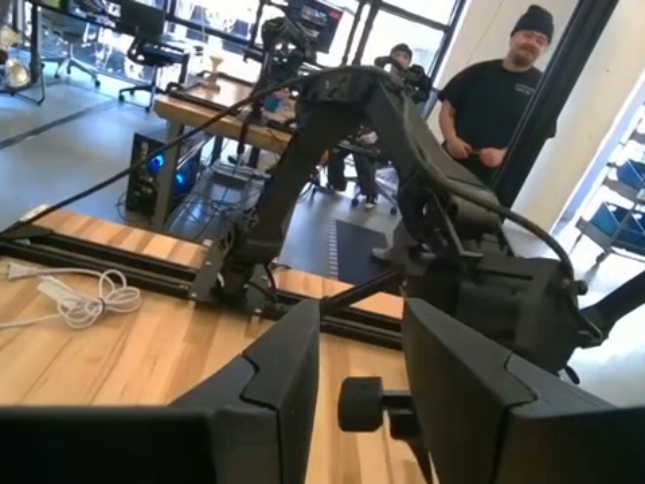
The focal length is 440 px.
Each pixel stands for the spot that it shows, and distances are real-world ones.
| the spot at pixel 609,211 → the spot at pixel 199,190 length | 3.9 m. |
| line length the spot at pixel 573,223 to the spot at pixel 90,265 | 4.9 m. |
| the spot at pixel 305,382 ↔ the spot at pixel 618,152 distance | 5.2 m. |
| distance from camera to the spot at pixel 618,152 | 4.3 m. |
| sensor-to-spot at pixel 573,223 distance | 4.5 m. |
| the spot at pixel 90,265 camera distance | 0.7 m. |
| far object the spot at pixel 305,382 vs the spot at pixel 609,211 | The spot at pixel 609,211. |
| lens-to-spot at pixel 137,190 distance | 2.5 m. |
